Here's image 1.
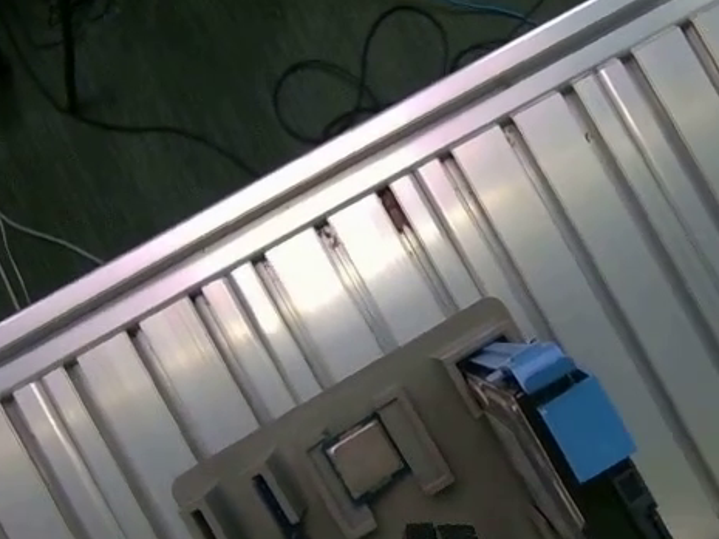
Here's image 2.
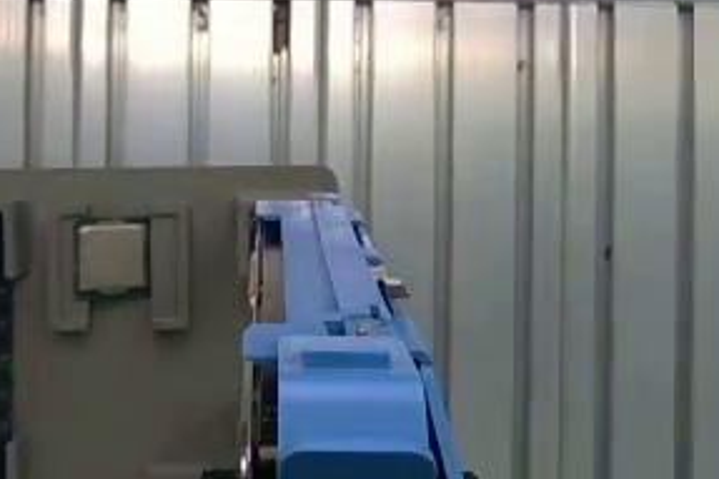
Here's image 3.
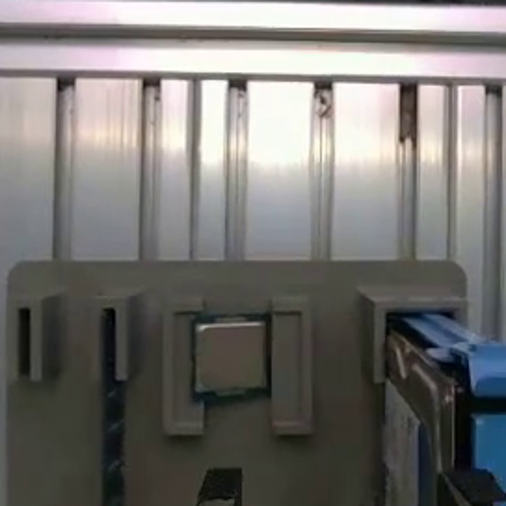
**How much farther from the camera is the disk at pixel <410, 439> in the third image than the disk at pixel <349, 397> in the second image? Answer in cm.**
11.8 cm

